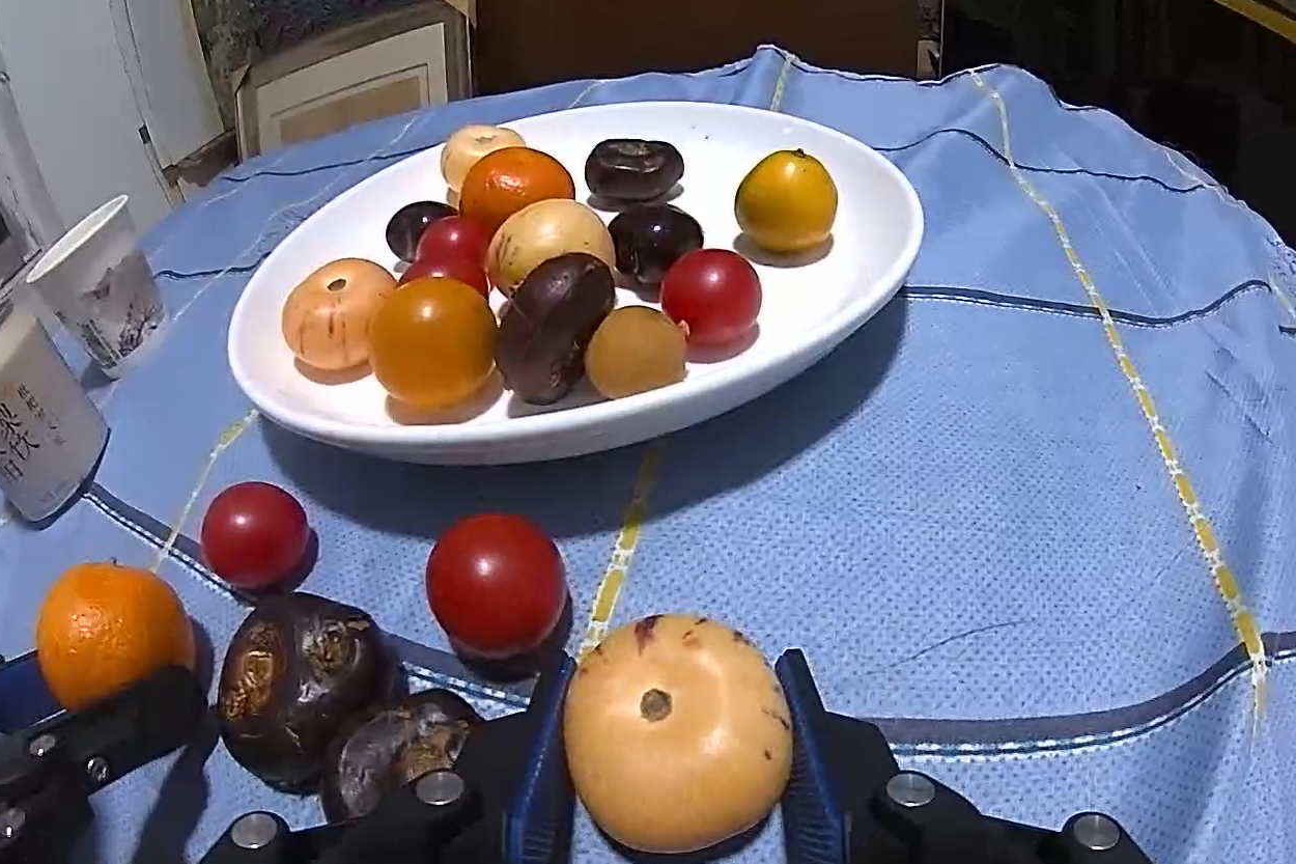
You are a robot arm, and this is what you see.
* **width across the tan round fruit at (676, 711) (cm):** 3.6
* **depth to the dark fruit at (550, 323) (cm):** 14.9
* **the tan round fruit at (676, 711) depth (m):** 0.095
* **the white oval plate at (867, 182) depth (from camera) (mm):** 215
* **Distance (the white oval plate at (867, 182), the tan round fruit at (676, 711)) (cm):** 21.0
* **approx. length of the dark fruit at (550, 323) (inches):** 1.6
